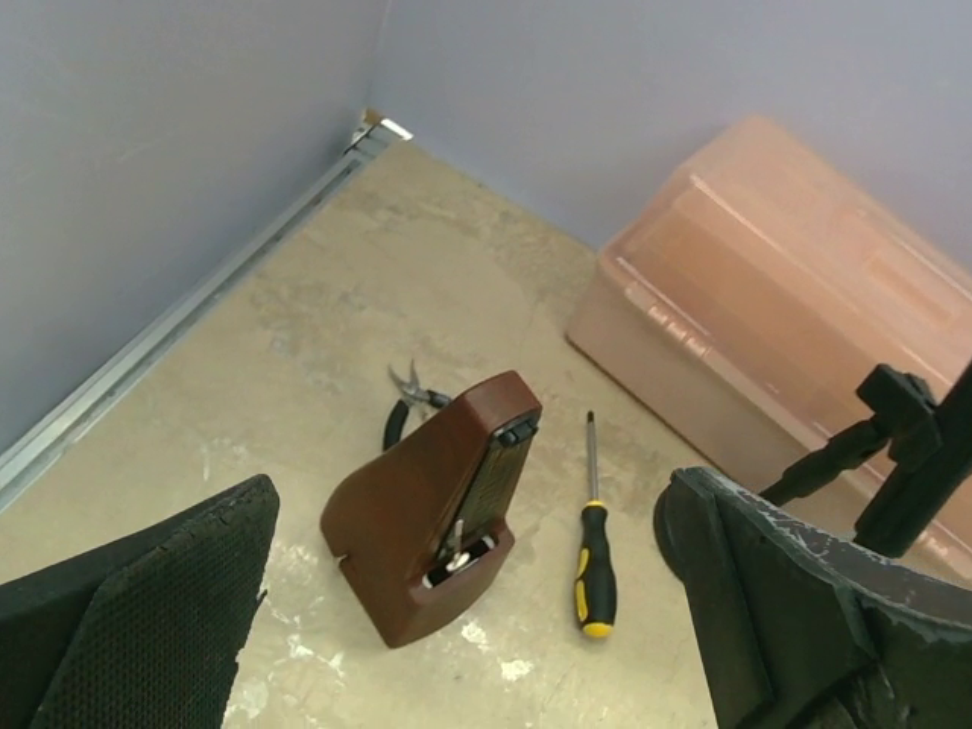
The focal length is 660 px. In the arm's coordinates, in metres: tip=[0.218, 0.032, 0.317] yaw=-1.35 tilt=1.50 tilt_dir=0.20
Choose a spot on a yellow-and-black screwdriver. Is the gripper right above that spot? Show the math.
Yellow-and-black screwdriver: pixel (594, 583)
Going straight down, the gripper lands at: (304, 723)
Offset right in the picture ≈ 0.181 m
Offset up in the picture ≈ 0.098 m
Picture right, in the arm's axes = (cos(yaw), sin(yaw)) = (cos(-1.35), sin(-1.35)) = (0.219, -0.976)
Picture up, in the arm's axes = (-sin(yaw), cos(yaw)) = (0.976, 0.219)
Move = offset right × picture right + offset up × picture up = 0.181 × (0.219, -0.976) + 0.098 × (0.976, 0.219) = (0.135, -0.155) m
Target = tip + move = (0.218, 0.032) + (0.135, -0.155) = (0.353, -0.123) m
Distance to move = √(0.135² + (-0.155)²) = 0.206 m
Lined up (within 0.02 m)? 0.206 ≥ 0.02, so no
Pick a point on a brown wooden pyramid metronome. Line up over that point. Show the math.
Brown wooden pyramid metronome: pixel (415, 530)
Going straight down, the gripper lands at: (304, 723)
Offset right in the picture ≈ 0.031 m
Offset up in the picture ≈ 0.081 m
Picture right, in the arm's axes = (cos(yaw), sin(yaw)) = (cos(-1.35), sin(-1.35)) = (0.219, -0.976)
Picture up, in the arm's axes = (-sin(yaw), cos(yaw)) = (0.976, 0.219)
Move = offset right × picture right + offset up × picture up = 0.031 × (0.219, -0.976) + 0.081 × (0.976, 0.219) = (0.086, -0.013) m
Target = tip + move = (0.218, 0.032) + (0.086, -0.013) = (0.304, 0.019) m
Distance to move = √(0.086² + (-0.013)²) = 0.087 m
Lined up before moving (within 0.02 m)? 0.087 ≥ 0.02, so no
